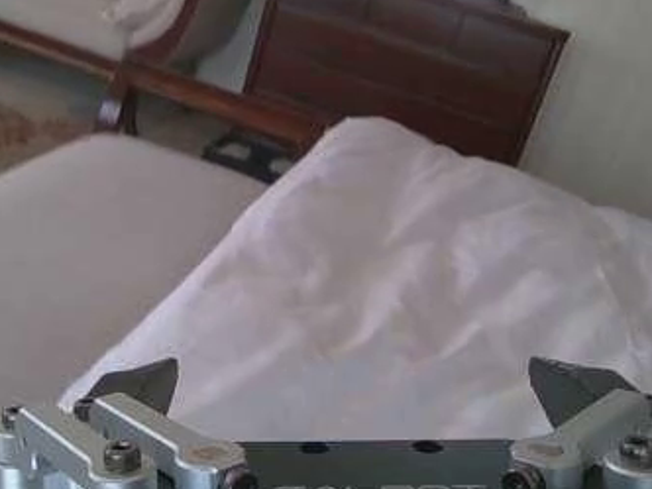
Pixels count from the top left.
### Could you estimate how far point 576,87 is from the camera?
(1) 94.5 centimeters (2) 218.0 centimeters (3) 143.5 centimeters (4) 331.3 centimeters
4

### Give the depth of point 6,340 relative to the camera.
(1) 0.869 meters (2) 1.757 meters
1

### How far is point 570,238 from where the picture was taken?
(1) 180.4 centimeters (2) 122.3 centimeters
2

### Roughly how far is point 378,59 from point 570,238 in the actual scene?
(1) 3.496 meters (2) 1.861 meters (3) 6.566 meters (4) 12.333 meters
2

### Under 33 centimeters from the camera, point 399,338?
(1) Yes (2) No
2

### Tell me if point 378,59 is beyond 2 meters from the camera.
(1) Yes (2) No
1

